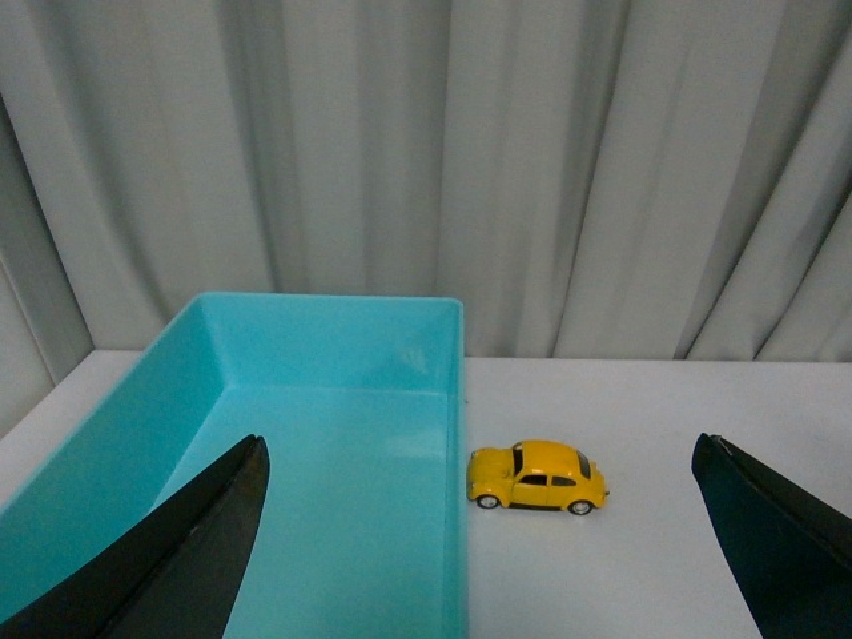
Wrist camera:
What's the hand-relative offset to the whole yellow beetle toy @ <537, 478>?

2.9 in to the right, 8.6 in down and 7.9 in forward from the fingertips.

Advance the TCP 28 in along its approach direction: would it remain short of the teal bin @ <326, 304>? Write 1 for yes and 0 for no.

0

does the gripper need to shift left to line up with the teal bin @ <326, 304>
Write 1 for yes and 0 for no.

1

